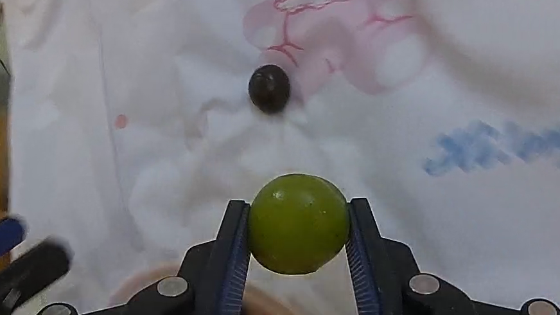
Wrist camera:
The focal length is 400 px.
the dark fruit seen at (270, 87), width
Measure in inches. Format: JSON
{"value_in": 1}

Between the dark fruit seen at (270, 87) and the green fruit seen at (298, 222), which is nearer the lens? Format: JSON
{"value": "green fruit"}

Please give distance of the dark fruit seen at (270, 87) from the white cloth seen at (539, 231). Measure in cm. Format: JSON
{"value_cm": 15}

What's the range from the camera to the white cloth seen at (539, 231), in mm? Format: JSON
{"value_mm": 132}

